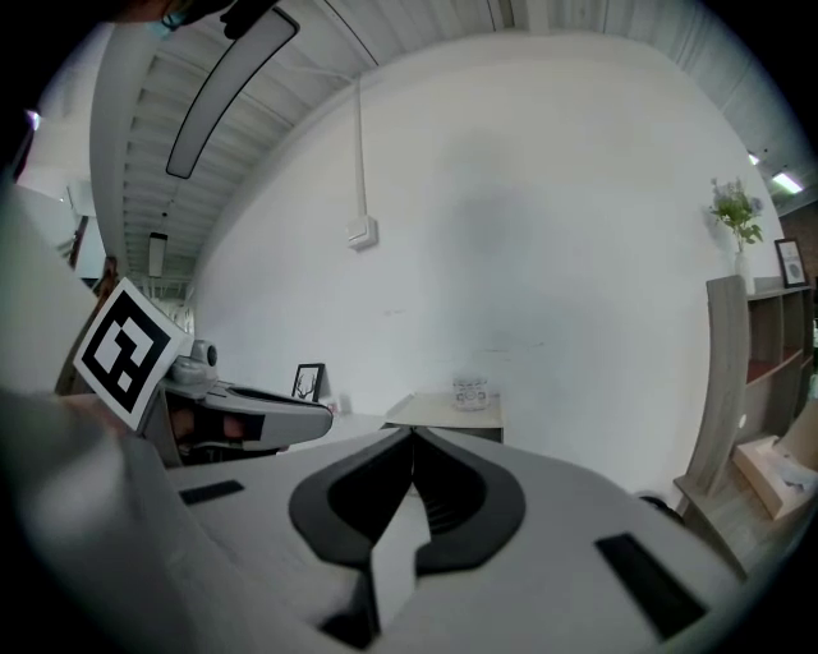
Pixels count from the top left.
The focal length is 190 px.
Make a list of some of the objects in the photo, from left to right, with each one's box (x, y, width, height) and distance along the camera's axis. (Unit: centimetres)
1. black picture frame: [291, 363, 34, 39]; 61.3 cm
2. clear plastic container: [452, 374, 38, 37]; 36.6 cm

